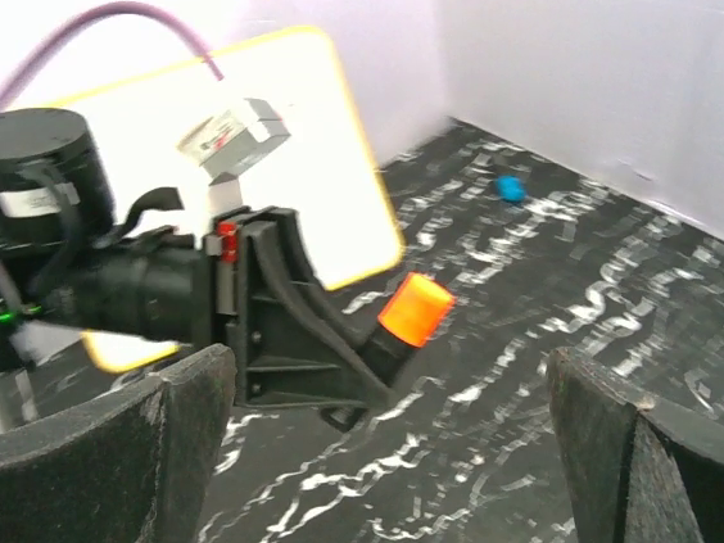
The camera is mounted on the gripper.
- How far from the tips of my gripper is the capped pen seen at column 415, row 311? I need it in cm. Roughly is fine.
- roughly 14 cm
